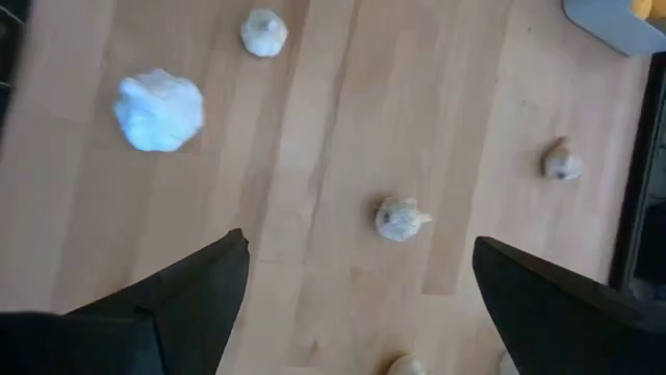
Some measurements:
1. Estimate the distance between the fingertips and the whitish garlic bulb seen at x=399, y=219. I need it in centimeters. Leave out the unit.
20.5
